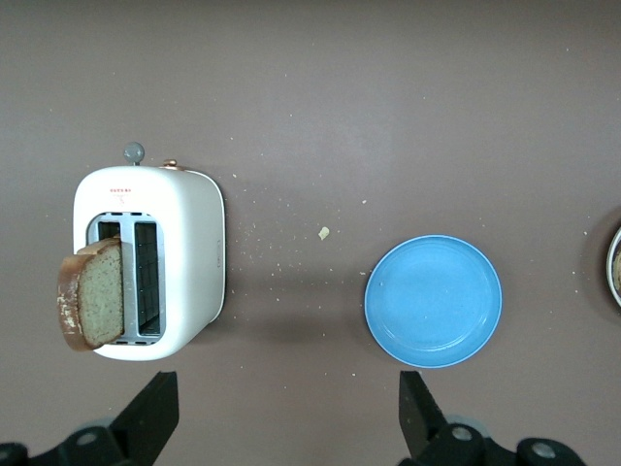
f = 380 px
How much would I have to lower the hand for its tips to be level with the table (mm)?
402 mm

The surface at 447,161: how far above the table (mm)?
0 mm

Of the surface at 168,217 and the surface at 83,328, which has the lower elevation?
the surface at 168,217

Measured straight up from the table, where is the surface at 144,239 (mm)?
135 mm

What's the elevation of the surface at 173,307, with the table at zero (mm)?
161 mm

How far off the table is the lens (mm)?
558 mm

